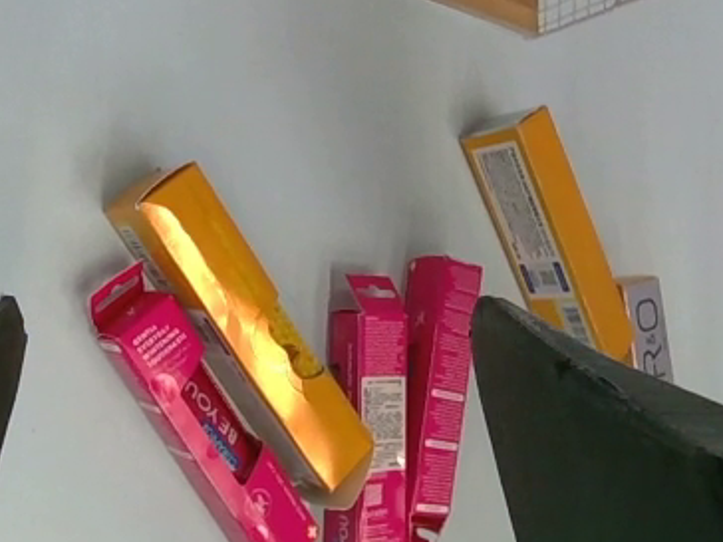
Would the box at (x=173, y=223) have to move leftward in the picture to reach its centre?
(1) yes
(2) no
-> 2
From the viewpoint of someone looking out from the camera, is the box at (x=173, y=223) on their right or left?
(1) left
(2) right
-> 1
